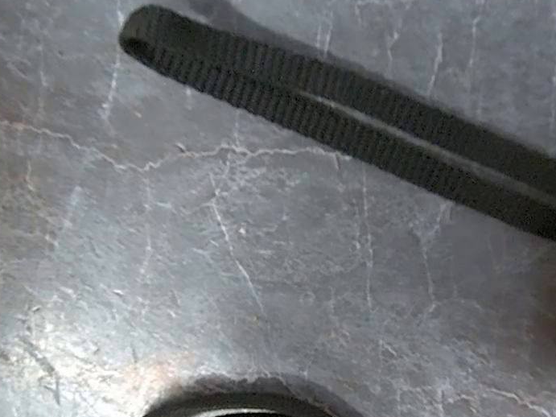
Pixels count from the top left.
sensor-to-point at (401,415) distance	0.129 meters
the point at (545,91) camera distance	0.118 meters
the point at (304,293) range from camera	0.130 meters
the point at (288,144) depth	0.128 meters
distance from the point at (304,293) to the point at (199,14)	0.063 meters
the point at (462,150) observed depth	0.120 meters
